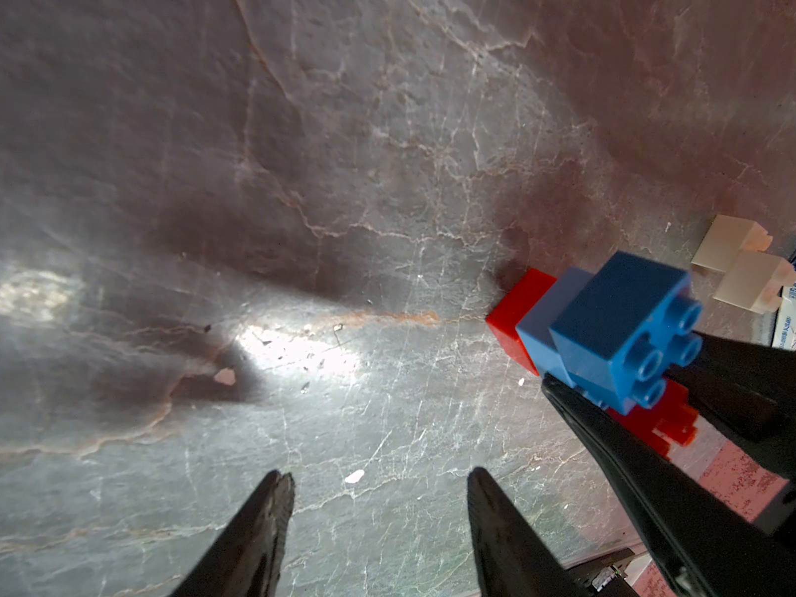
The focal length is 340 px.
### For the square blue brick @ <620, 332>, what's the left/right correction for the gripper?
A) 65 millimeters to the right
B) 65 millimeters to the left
A)

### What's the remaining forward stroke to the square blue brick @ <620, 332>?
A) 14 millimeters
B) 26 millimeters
A)

